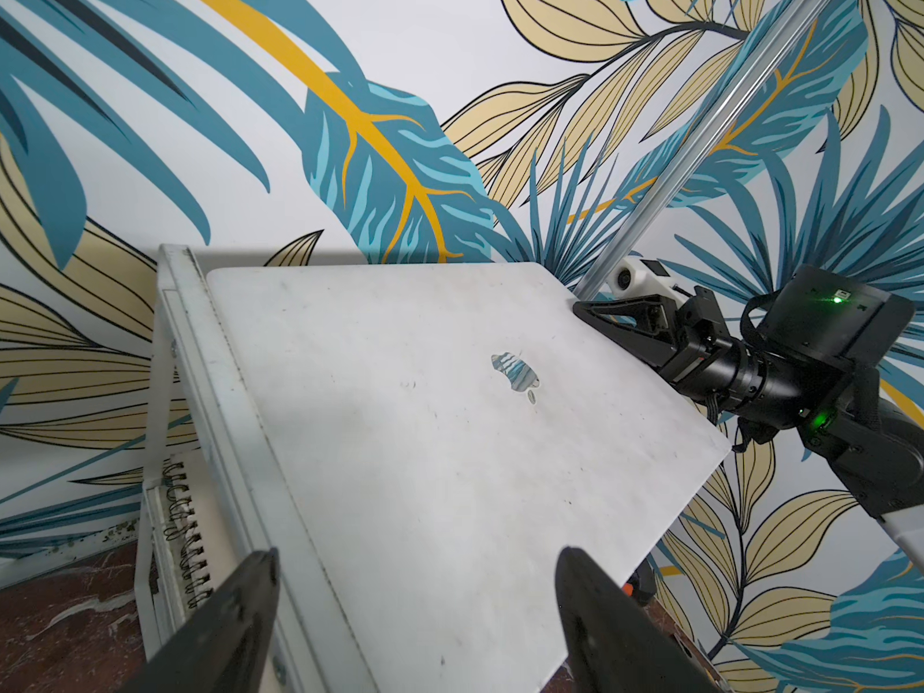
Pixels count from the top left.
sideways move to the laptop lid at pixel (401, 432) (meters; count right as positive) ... -0.006
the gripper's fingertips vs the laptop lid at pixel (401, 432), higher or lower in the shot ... lower
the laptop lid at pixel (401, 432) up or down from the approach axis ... down
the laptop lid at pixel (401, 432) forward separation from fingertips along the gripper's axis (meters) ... 0.085
